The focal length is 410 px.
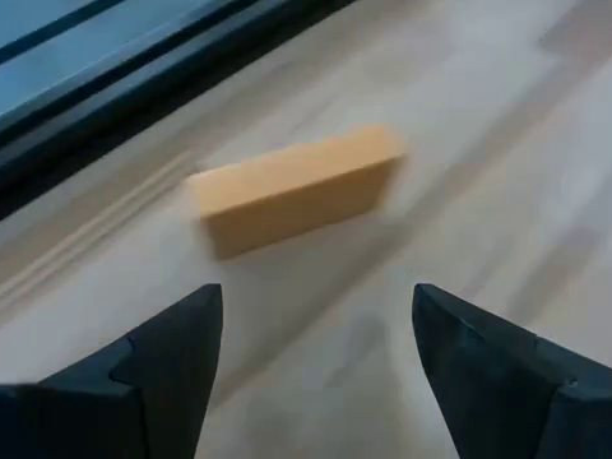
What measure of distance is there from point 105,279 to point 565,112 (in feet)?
0.60

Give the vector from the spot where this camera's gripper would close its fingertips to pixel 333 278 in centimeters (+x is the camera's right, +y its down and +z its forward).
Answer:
(0.4, -0.4, 2.4)

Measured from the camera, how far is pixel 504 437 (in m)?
0.07

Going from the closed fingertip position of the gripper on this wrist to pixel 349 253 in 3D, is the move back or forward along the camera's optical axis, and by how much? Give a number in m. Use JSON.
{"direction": "forward", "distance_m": 0.028}

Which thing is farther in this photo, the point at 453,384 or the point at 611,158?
the point at 611,158

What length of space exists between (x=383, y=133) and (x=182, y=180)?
0.07 metres

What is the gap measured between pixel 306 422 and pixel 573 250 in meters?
0.10

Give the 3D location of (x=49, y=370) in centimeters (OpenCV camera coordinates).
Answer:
(-7.7, 4.2, 11.8)

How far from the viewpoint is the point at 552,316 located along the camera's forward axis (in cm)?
13.2

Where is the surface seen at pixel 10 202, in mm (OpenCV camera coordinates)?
(-103, -10, 138)

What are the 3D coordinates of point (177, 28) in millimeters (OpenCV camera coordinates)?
(-49, -76, 155)

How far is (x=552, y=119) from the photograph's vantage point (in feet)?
0.55

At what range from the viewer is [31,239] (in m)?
0.14

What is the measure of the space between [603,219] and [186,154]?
0.15 metres

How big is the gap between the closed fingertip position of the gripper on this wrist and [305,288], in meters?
0.02

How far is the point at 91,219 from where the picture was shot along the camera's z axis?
0.458 feet

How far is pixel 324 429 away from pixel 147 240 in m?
0.08

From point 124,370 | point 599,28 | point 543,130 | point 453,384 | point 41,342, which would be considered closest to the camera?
point 124,370

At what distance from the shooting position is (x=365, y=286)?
133 millimetres

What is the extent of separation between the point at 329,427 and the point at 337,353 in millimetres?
20

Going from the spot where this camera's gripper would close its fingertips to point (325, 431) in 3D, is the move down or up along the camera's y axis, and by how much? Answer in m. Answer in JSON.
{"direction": "down", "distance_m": 0.036}

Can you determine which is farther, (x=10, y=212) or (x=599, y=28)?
(x=599, y=28)

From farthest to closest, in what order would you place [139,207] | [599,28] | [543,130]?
[599,28] → [543,130] → [139,207]

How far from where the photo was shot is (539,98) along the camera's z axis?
0.559 feet

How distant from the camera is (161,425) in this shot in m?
0.06

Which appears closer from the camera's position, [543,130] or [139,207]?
[139,207]

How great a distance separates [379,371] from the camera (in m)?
0.12
